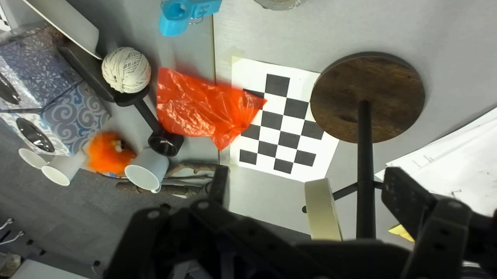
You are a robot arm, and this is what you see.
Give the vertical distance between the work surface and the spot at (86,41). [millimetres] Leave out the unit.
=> 61
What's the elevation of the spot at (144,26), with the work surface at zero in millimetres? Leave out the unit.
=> 0
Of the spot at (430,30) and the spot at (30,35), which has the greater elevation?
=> spot at (30,35)
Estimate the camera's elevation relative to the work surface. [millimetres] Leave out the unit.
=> 424
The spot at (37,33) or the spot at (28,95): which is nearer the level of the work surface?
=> spot at (37,33)
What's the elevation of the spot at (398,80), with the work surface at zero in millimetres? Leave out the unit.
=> 16
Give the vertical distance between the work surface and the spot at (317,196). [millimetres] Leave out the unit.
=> 246
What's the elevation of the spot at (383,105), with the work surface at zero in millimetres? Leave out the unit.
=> 16
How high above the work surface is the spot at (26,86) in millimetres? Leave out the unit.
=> 124
